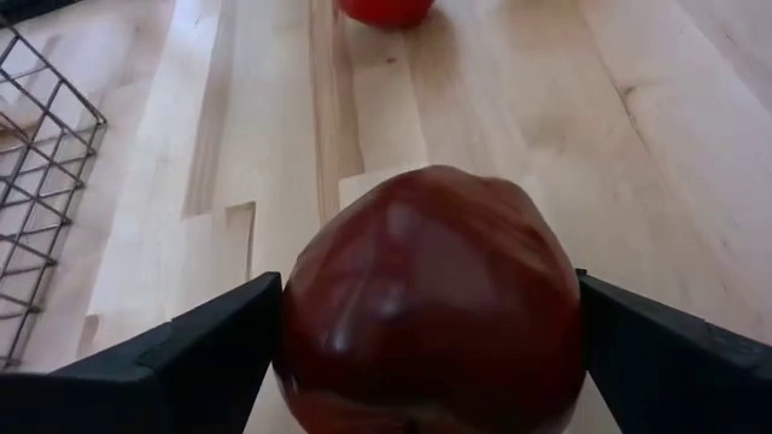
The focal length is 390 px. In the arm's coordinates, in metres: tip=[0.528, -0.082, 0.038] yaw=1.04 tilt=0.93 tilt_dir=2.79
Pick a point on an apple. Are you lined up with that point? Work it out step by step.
Apple: at (428, 303)
Where the gripper would land if lowered vertically: (425, 288)
Gap right in the image ≈ 0.005 m
Gap up in the image ≈ -0.016 m
Image right, in the arm's axes = (cos(yaw), sin(yaw)) = (cos(1.04), sin(1.04)) = (0.506, 0.862)
Image up, in the arm's axes = (-sin(yaw), cos(yaw)) = (-0.862, 0.506)
Move = gap right · image right + gap up · image up = 0.005 · (0.506, 0.862) + (-0.016) · (-0.862, 0.506) = (0.016, -0.004) m
Goal = tip + move = (0.528, -0.082) + (0.016, -0.004) = (0.544, -0.086) m
Distance to move = √(0.016² + (-0.004)²) = 0.016 m
Lined up (within 0.02 m)? 0.016 < 0.02, so yes
